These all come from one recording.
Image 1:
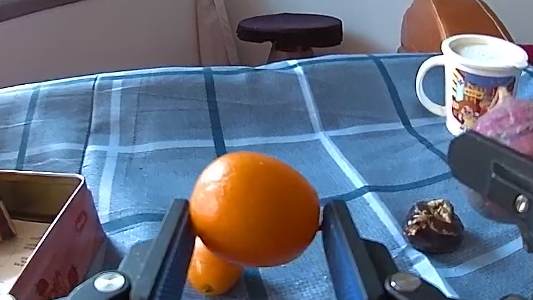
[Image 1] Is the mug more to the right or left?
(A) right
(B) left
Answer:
(A) right
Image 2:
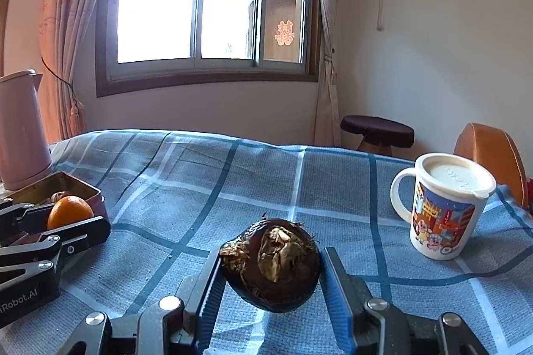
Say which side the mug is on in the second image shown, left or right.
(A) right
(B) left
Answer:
(A) right
